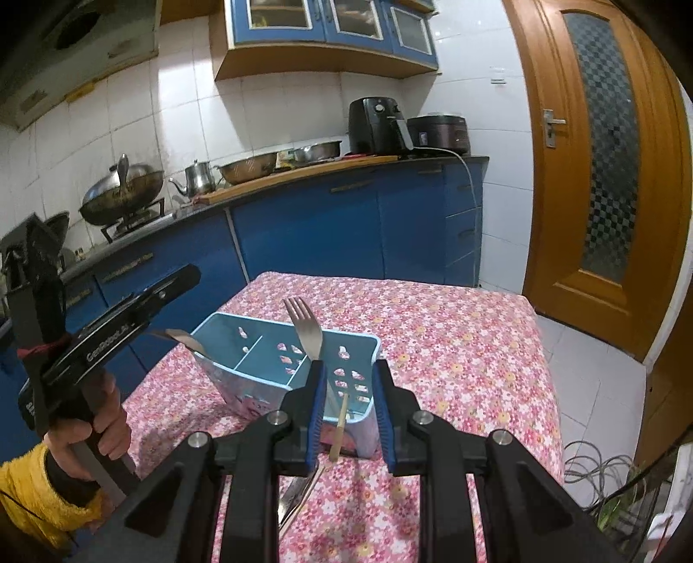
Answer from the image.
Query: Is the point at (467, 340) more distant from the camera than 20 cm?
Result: Yes
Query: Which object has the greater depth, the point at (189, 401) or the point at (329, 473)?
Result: point at (189, 401)
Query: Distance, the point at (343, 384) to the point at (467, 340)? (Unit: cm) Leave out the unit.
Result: 18.4
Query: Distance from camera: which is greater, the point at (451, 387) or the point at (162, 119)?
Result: point at (162, 119)
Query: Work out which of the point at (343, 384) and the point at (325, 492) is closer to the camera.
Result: point at (325, 492)
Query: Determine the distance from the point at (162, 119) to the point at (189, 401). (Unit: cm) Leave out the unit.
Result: 106.8
